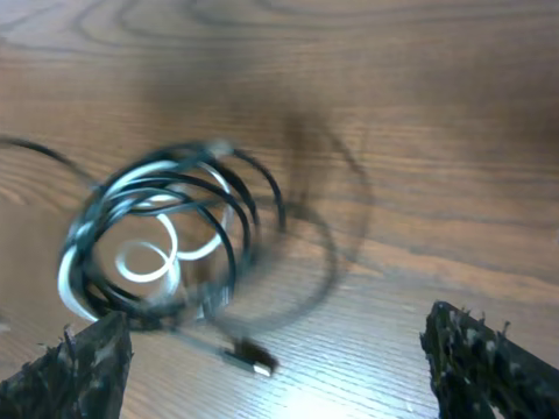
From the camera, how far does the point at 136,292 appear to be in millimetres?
366

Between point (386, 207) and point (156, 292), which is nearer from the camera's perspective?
point (386, 207)

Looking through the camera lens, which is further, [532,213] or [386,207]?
[386,207]

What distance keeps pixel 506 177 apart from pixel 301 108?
6.43 inches

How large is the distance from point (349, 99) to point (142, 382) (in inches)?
12.27

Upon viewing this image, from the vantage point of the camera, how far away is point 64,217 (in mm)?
433

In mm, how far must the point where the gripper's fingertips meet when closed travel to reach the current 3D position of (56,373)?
48

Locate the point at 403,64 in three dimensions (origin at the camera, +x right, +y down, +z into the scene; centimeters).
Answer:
(9.6, -11.2, 29.3)

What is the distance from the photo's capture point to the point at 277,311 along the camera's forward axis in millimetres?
300

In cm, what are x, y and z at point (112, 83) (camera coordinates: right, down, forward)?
(-19.8, -15.0, 43.9)

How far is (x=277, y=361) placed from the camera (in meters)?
0.293

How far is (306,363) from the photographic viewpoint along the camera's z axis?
0.930 ft

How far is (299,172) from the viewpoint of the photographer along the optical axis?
31.4cm

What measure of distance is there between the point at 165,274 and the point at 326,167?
181 millimetres

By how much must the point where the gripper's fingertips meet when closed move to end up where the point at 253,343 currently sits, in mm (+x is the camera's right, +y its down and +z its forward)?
(-18, 74, 209)

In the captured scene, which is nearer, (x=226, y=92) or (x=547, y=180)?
(x=547, y=180)

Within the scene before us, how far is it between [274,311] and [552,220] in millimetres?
199

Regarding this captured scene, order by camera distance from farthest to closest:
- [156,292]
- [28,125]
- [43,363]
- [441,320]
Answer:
1. [28,125]
2. [156,292]
3. [441,320]
4. [43,363]

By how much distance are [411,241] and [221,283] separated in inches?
6.29

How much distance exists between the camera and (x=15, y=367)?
0.425 meters

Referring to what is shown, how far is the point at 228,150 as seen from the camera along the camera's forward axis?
1.145 ft

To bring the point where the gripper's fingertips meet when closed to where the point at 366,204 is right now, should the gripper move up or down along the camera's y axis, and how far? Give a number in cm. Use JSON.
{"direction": "up", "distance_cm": 3.8}

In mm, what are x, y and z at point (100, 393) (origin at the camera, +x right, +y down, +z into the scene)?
(-39, 40, 81)

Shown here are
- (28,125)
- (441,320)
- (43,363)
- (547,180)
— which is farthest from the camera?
(28,125)

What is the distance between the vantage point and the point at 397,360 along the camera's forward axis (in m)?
0.257

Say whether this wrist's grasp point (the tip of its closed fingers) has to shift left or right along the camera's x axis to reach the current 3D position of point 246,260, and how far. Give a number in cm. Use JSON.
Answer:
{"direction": "left", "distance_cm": 2.5}

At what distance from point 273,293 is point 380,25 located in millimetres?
235
